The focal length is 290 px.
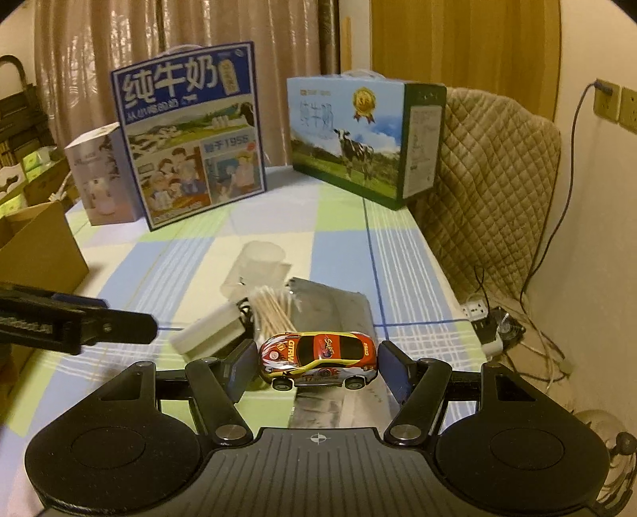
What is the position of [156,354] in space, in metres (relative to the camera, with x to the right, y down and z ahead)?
(-0.161, 0.080, 0.260)

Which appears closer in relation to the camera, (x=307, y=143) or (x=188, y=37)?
(x=307, y=143)

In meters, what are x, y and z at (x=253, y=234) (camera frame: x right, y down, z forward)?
(-0.093, -0.058, 0.418)

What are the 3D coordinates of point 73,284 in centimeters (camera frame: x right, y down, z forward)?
(-36.3, 1.4, 33.2)

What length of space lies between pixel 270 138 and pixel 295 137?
0.902m

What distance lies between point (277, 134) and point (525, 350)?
4.411 ft

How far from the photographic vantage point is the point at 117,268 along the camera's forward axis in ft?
1.220

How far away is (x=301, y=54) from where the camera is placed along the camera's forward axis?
1.065 m

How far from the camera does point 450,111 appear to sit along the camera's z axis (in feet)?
1.646

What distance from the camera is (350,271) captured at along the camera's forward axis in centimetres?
34.6

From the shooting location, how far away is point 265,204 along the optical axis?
19.26 inches

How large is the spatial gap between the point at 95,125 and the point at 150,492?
192.9 cm

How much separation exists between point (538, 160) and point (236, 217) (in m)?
0.689

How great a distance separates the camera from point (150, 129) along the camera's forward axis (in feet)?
1.160

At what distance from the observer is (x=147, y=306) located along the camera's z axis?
1.020 feet

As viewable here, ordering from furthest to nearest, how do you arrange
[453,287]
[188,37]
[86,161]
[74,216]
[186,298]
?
[188,37], [453,287], [74,216], [86,161], [186,298]

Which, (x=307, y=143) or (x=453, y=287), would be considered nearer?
(x=307, y=143)

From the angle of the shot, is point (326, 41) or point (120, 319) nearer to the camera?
point (120, 319)

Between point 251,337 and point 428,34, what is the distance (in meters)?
0.648

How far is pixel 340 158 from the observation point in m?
0.489

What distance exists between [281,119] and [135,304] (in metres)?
1.239

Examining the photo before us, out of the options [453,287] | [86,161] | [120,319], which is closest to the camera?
[120,319]

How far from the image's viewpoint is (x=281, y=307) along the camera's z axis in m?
0.268
